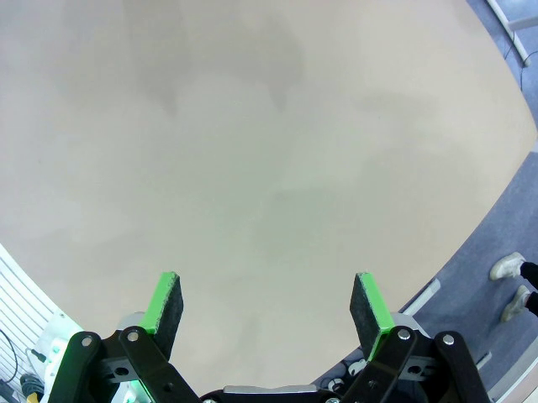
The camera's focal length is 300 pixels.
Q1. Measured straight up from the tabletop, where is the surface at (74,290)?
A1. 0.0 centimeters

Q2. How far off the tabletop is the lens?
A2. 27.9 centimeters

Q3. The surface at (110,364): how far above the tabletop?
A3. 20.6 centimeters

